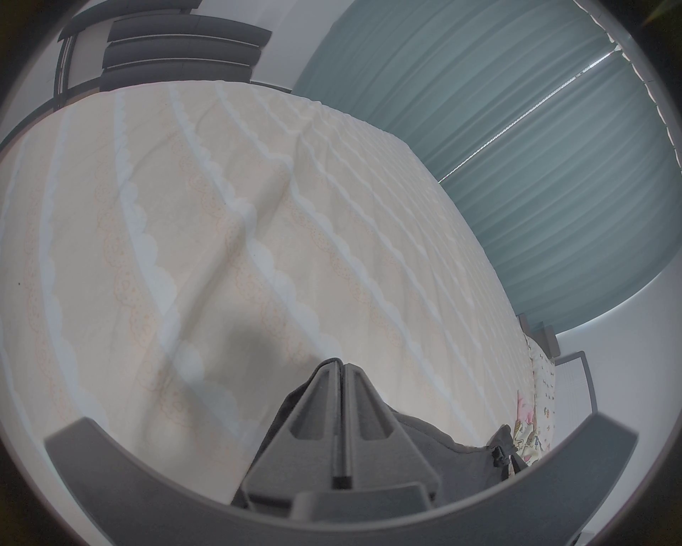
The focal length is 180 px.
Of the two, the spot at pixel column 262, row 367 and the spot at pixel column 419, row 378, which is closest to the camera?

spot at pixel column 262, row 367

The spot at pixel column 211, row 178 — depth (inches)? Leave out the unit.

5.1

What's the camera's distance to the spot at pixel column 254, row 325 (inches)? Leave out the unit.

4.2

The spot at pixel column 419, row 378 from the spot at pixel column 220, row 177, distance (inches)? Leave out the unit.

11.0

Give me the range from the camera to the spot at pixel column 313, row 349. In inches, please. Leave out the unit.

4.8

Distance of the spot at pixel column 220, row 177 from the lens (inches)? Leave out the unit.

5.4

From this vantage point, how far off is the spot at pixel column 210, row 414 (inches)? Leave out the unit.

2.8

